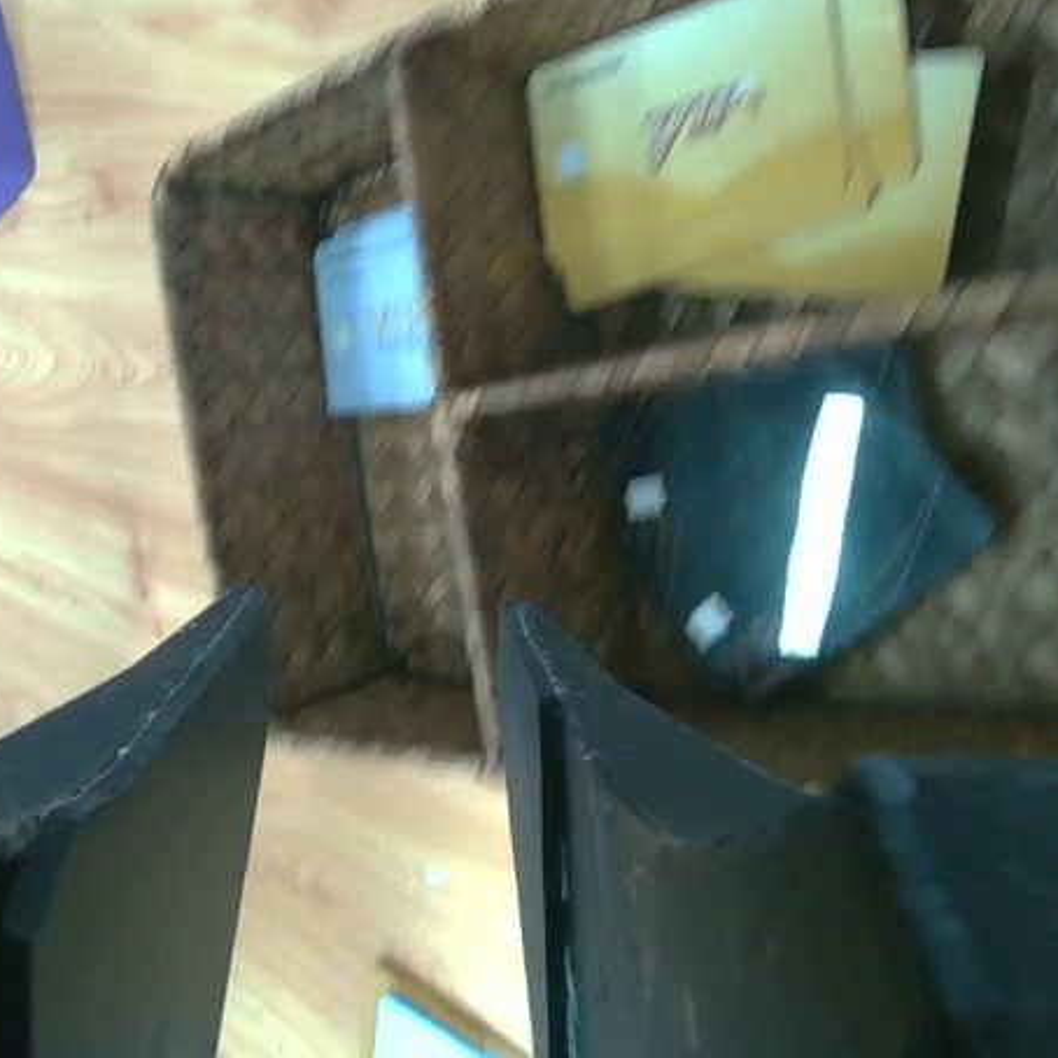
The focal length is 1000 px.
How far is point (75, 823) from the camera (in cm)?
7.0
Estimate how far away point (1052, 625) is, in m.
0.236
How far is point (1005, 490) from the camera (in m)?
0.240
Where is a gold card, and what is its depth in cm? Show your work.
Location: (688, 115)
Edge pixels: (539, 191), (841, 81)
Apparent span = √((841 - 539)² + (191 - 81)²) = 321 px
Physical span ≈ 8.5 cm
Depth = focal length × physical span / apparent span = 1000 × 8.5 / 321 = 26.5 cm
